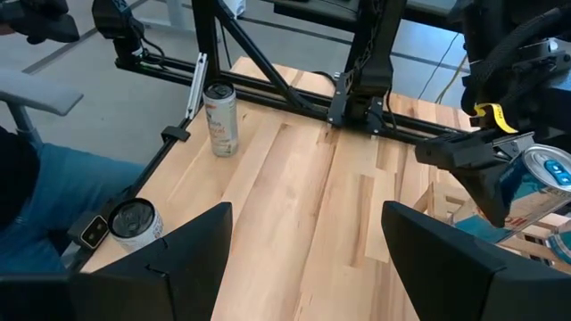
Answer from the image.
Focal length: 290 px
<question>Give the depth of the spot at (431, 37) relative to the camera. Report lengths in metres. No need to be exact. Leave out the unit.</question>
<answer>2.80</answer>
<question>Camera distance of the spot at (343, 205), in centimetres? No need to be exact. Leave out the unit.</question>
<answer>56</answer>
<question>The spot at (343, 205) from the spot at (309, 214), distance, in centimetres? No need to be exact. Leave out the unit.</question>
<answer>7</answer>
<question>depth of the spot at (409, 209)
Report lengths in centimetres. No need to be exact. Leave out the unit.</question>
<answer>10</answer>
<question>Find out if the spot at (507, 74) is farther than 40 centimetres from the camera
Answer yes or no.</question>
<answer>No.</answer>
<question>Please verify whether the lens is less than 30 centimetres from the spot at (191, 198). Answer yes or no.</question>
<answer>No.</answer>
